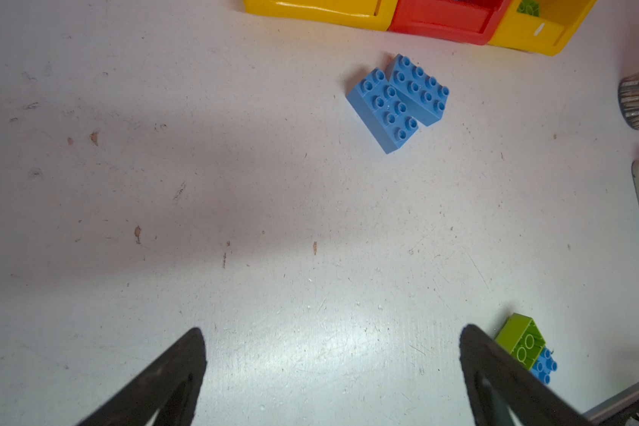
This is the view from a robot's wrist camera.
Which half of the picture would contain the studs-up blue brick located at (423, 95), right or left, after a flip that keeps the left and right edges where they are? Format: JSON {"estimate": "right"}
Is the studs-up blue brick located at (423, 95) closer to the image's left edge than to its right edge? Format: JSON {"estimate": "no"}
